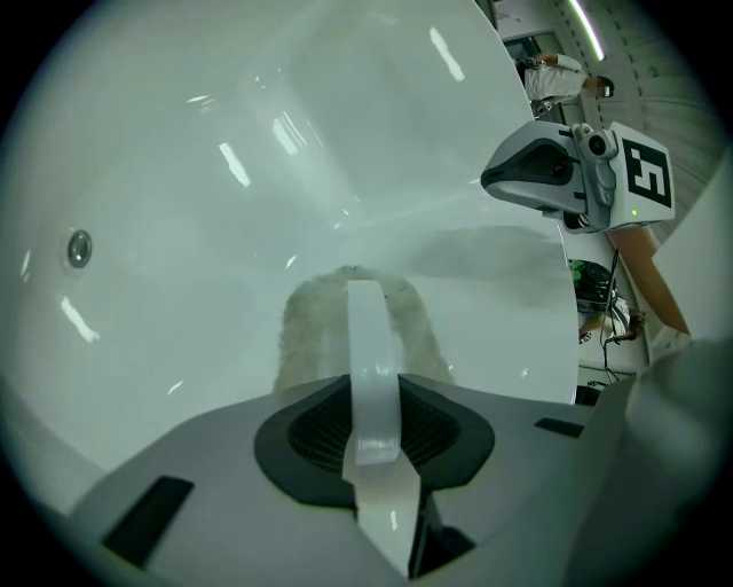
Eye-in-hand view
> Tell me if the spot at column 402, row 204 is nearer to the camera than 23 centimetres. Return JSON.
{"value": false}
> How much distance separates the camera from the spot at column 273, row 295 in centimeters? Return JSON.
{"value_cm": 33.3}
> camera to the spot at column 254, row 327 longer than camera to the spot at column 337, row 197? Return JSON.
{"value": false}
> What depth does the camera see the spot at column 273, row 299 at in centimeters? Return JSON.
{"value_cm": 33.2}
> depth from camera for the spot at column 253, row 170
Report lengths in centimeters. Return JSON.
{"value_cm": 27.1}
